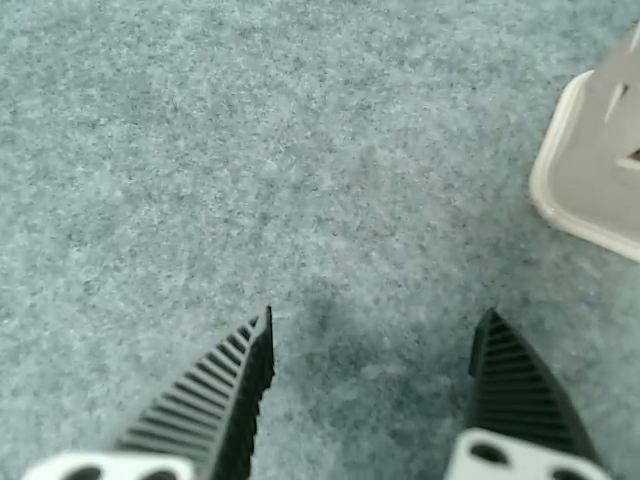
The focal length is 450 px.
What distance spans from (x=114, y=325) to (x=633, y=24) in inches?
8.06

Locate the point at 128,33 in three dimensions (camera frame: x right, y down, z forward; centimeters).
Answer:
(-6.3, -7.0, 15.9)

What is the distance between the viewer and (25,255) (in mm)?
138

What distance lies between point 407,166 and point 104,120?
10.0cm

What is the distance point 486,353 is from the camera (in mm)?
97

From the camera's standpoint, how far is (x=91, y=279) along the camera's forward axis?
136mm

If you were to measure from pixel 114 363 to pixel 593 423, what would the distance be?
13.7 centimetres

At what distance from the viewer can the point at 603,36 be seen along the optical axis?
0.531 ft

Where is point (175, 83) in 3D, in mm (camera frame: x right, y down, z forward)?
(-46, -52, 154)

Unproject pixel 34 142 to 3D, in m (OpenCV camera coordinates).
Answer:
(-0.089, -0.030, 0.148)

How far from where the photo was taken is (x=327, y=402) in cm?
12.8

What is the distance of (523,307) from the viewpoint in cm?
13.7

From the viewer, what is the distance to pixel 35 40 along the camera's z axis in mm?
158

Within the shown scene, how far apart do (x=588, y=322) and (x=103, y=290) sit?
14.4 cm

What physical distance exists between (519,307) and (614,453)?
0.154ft

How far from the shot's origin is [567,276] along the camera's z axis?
140mm

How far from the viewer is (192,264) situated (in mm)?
138

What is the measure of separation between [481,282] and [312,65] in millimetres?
91
